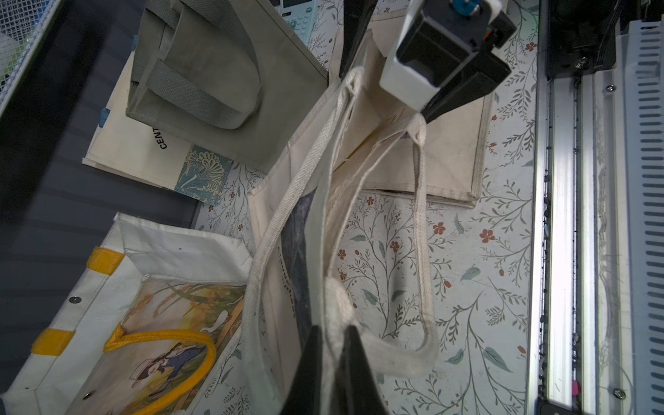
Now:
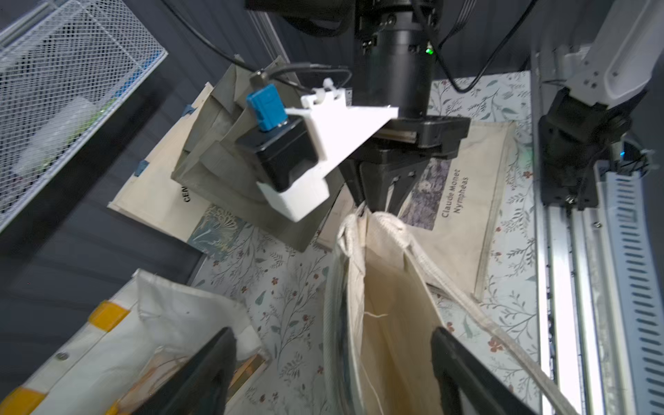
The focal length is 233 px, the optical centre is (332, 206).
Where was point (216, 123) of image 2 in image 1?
[163, 43]
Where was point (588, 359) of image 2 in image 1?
[583, 233]
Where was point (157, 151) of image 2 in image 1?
[116, 97]
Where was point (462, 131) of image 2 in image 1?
moved
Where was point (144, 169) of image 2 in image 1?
[106, 118]
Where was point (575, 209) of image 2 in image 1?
[585, 75]
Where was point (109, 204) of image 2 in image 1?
[83, 161]
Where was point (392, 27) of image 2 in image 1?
out of view
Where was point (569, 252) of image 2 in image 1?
[573, 128]
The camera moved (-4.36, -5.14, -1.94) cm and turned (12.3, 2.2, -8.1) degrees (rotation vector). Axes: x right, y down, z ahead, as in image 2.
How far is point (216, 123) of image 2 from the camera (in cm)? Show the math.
Match in image 1: (163, 43)
Lens distortion: small, but non-square pixels can throw off triangulation
Depth by eye: about 44.1 cm
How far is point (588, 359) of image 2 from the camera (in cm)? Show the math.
Match in image 1: (583, 233)
Lens distortion: small, but non-square pixels can throw off triangulation
Depth by eye: about 30.9 cm
